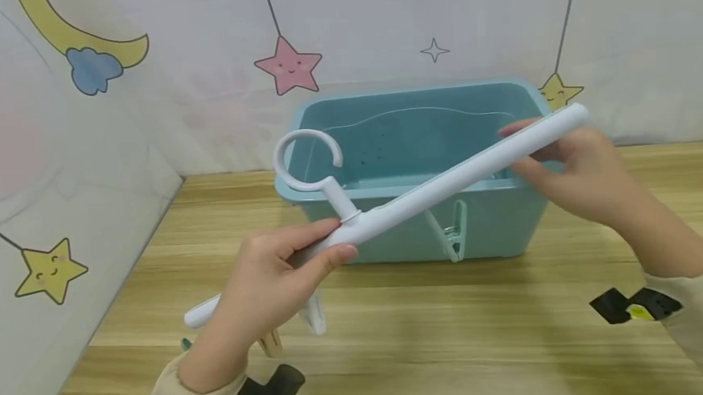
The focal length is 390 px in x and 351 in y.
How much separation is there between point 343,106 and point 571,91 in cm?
35.7

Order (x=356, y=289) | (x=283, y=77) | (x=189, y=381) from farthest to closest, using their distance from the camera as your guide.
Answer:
(x=283, y=77), (x=356, y=289), (x=189, y=381)

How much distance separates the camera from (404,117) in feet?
1.876

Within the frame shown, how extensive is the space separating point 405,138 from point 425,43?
0.155 m

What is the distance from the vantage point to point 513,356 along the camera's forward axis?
0.426 metres

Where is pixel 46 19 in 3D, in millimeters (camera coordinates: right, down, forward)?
(-406, -264, 516)

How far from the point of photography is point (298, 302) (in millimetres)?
287

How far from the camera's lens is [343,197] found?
0.313 m

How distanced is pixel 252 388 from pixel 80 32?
56.1cm

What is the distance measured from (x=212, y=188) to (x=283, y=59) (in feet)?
0.947

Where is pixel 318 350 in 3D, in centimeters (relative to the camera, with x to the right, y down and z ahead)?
(-3.8, 19.5, 46.1)

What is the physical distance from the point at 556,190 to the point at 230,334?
27.3cm

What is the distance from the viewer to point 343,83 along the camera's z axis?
599 mm

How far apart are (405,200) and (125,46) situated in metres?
0.515

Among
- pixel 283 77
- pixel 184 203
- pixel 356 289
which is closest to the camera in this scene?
pixel 356 289

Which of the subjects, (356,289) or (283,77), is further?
(283,77)

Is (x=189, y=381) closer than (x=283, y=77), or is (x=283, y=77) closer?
(x=189, y=381)

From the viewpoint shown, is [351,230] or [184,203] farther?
[184,203]

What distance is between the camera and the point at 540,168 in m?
0.315

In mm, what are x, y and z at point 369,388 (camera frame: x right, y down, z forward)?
(19, 225, 428)

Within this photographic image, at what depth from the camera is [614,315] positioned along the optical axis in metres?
0.336

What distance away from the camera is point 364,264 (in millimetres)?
542

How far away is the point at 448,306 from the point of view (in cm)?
48.3
